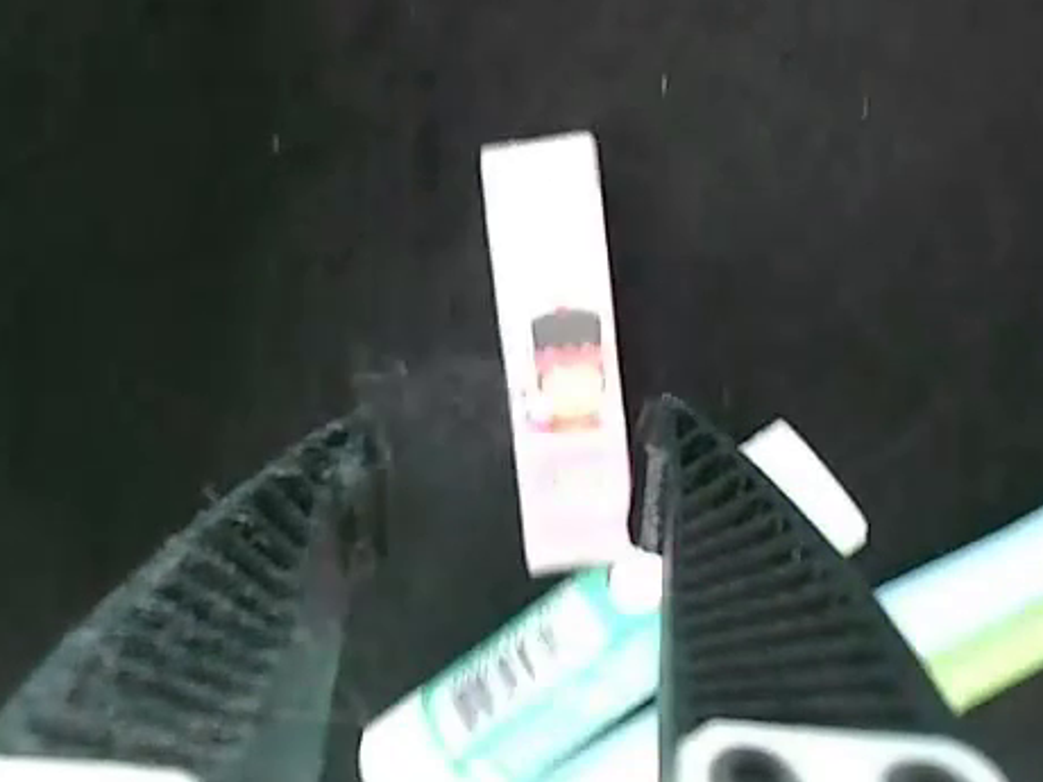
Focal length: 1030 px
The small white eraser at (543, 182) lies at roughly 14.7 cm from the camera.
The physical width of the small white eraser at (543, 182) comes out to 1.6 cm.
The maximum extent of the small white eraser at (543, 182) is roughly 6.3 cm.
